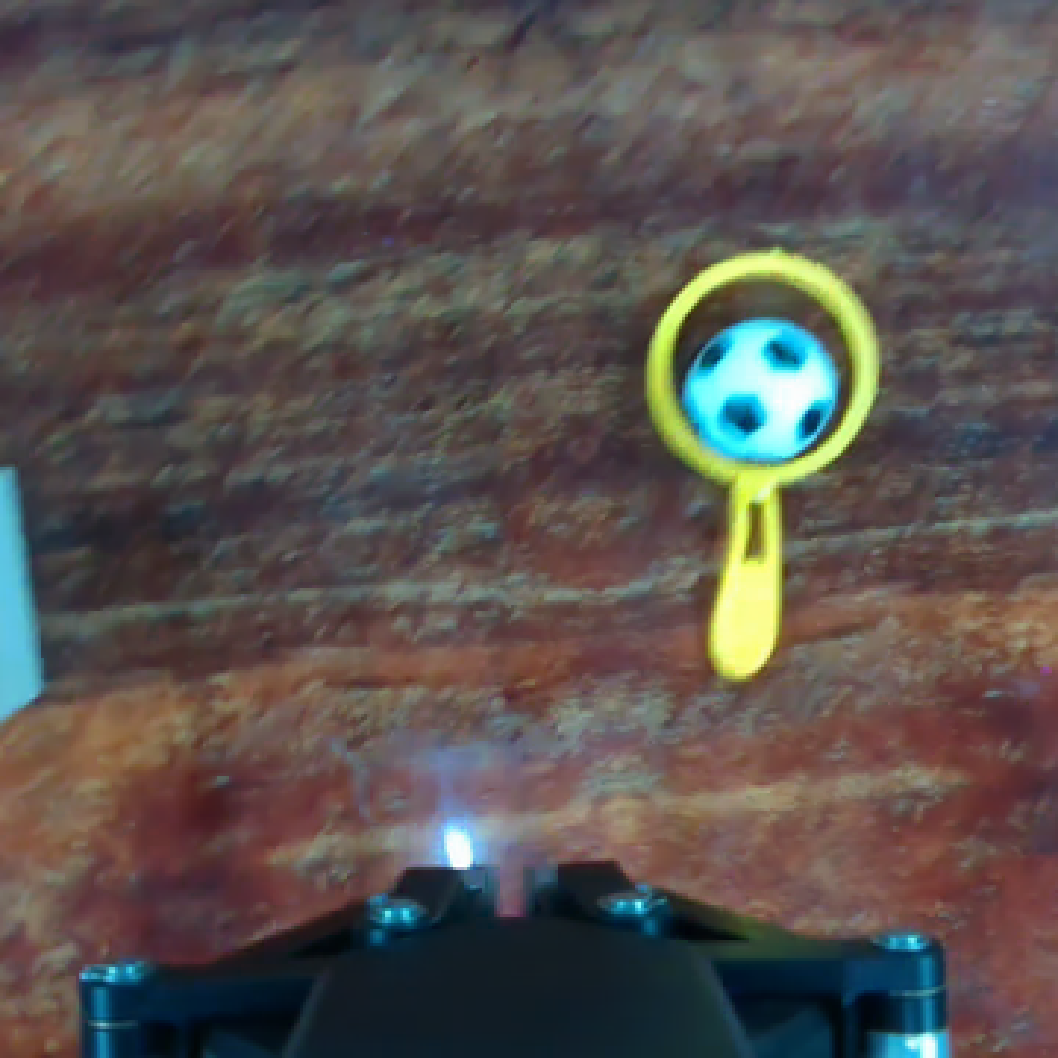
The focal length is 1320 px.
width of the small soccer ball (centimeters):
3.9
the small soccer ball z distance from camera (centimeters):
34.2
